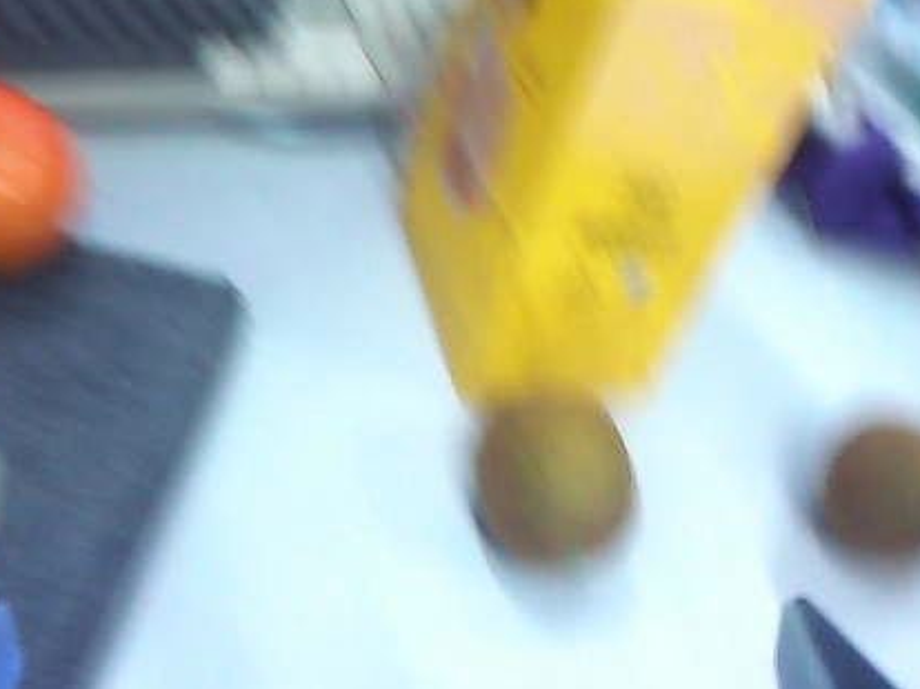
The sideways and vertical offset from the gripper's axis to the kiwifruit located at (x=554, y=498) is 31 mm right and 182 mm down.
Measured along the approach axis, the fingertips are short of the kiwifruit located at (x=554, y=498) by 197 mm.
